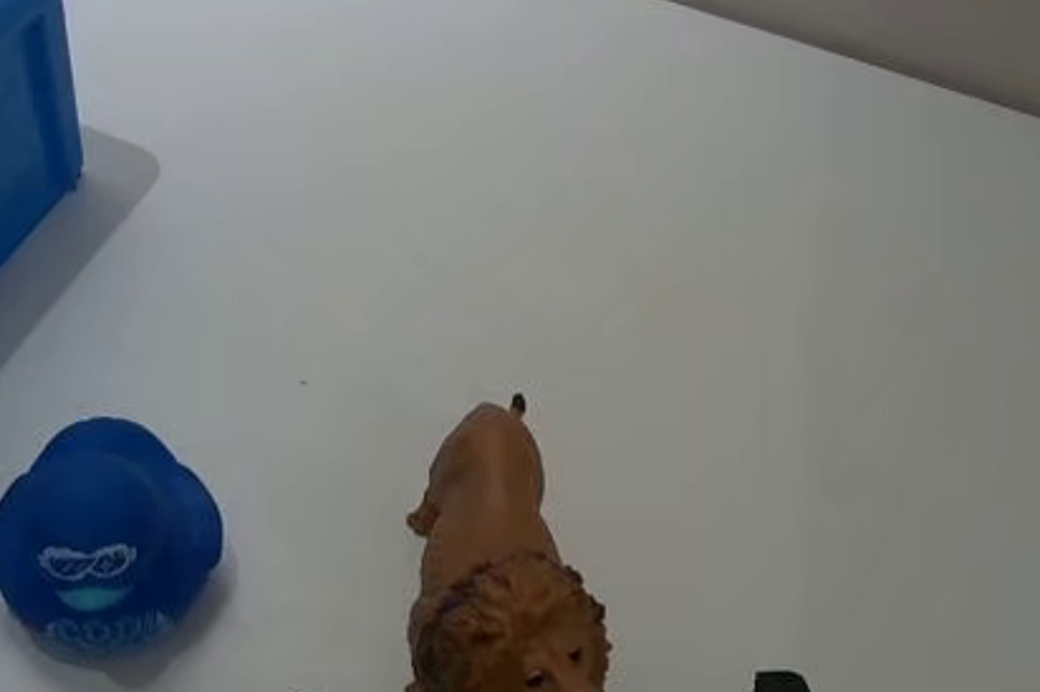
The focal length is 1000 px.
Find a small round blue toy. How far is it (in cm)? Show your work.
Position in the image: (102, 544)
Edges: (26, 625), (178, 463)
Apparent size = sqrt((178 - 26)^2 + (625 - 463)^2) = 222 px
Actual size: about 4.5 cm
Distance from the camera = focal length * actual size / apparent size = 1000 * 4.5 / 222 = 20.3 cm
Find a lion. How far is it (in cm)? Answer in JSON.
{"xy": [506, 625], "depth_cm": 15.5}
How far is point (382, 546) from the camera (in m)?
0.245
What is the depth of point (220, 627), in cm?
22.3
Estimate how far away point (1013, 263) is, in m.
0.378
